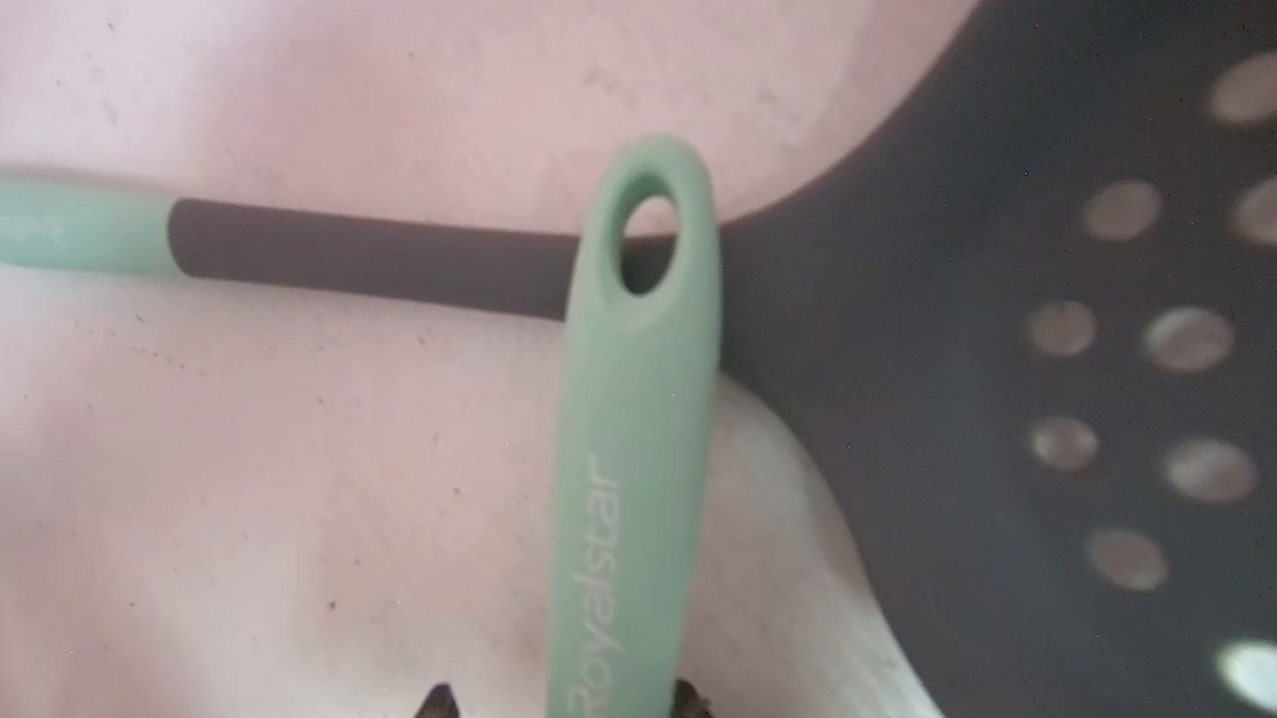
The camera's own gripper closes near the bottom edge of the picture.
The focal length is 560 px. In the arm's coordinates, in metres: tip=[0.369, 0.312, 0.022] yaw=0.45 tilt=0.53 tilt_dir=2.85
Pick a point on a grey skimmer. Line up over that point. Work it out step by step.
Grey skimmer: at (348, 255)
Spot straight below the gripper: (561, 711)
Offset right in the picture ≈ -0.048 m
Offset up in the picture ≈ 0.073 m
Picture right, in the arm's axes = (cos(yaw), sin(yaw)) = (cos(0.45), sin(0.45)) = (0.900, 0.435)
Picture up, in the arm's axes = (-sin(yaw), cos(yaw)) = (-0.435, 0.900)
Move = offset right × picture right + offset up × picture up = -0.048 × (0.900, 0.435) + 0.073 × (-0.435, 0.900) = (-0.075, 0.045) m
New position = tip + move = (0.369, 0.312) + (-0.075, 0.045) = (0.294, 0.357) m
Distance to move = √((-0.075)² + 0.045²) = 0.087 m
Lined up to begin with (within 0.02 m)? 0.087 ≥ 0.02, so no
